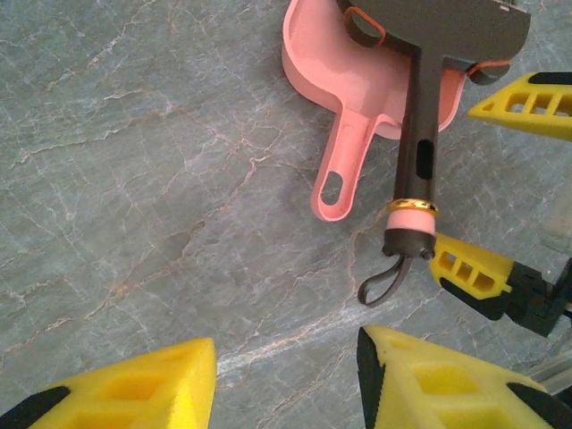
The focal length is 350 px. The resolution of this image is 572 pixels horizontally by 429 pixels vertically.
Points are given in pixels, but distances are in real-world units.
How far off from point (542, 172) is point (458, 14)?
0.164 metres

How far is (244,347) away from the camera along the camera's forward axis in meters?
0.250

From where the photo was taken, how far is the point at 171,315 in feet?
0.782

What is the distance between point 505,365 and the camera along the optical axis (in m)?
0.303

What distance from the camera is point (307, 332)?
26.1 cm

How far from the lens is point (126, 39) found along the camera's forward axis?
8.96 inches

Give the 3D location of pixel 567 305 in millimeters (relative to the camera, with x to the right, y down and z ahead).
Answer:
(141, 44, 172)

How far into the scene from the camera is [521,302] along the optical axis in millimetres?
180

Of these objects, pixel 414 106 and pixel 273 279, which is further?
pixel 273 279

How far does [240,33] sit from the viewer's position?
0.244 m

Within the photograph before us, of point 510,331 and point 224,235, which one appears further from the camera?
point 510,331

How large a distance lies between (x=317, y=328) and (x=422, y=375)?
0.205m

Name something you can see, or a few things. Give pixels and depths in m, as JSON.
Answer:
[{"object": "dustpan", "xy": [353, 107], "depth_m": 0.253}, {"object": "brush", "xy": [416, 152], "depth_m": 0.208}]

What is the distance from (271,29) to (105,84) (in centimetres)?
11.9

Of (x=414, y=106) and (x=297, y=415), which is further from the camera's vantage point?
(x=297, y=415)

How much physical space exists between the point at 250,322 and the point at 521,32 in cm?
27.4

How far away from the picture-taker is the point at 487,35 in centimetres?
23.3

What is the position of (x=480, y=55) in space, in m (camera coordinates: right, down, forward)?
(0.132, -0.106, 0.232)
